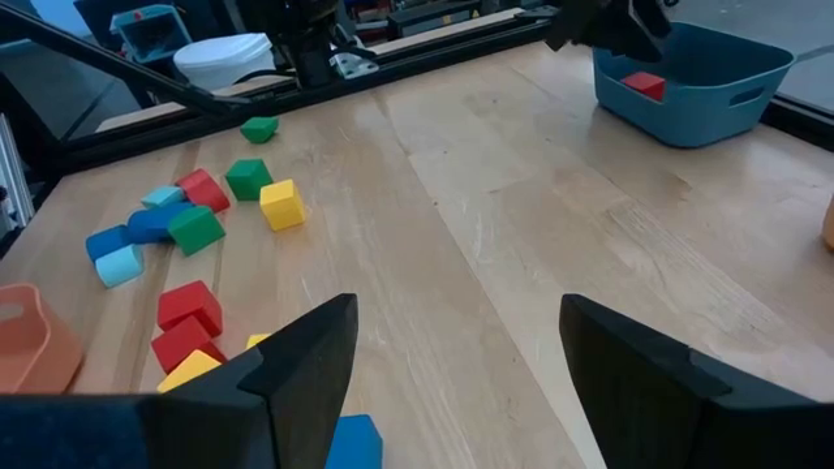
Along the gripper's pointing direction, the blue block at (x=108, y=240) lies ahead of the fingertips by 25cm.
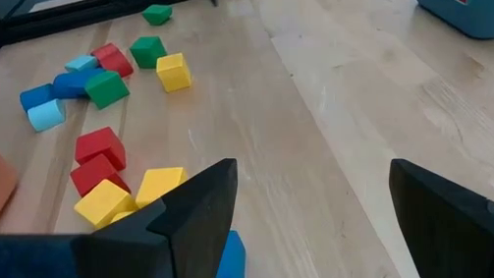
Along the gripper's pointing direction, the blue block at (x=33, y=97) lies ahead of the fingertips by 25cm.
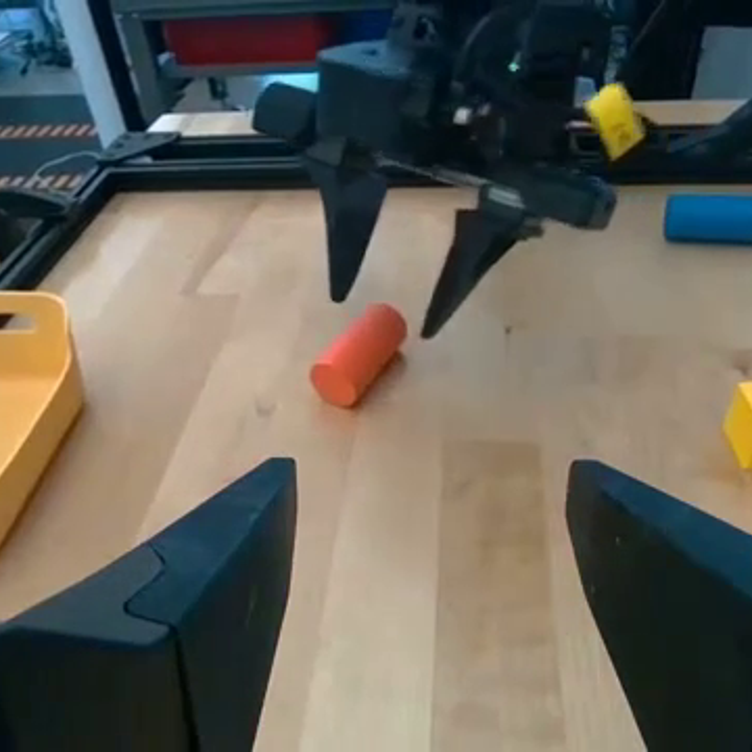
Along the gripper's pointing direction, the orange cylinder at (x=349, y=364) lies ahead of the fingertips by 24cm.
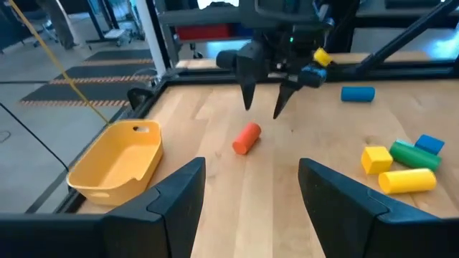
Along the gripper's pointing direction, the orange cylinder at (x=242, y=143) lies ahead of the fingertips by 27cm.
